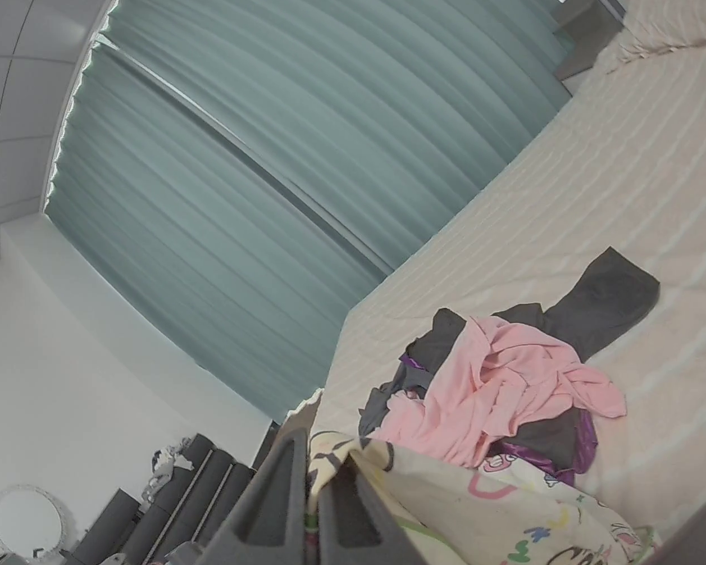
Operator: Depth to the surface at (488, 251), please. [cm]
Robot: 78.2 centimetres.
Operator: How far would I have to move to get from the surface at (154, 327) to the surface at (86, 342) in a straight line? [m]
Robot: 0.555 metres.
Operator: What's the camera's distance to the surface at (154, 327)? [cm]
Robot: 198.6 centimetres.
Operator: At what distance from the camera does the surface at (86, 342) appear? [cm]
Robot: 157.0 centimetres.
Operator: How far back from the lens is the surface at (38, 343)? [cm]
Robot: 139.8 centimetres.
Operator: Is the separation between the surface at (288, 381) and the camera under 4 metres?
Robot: Yep.
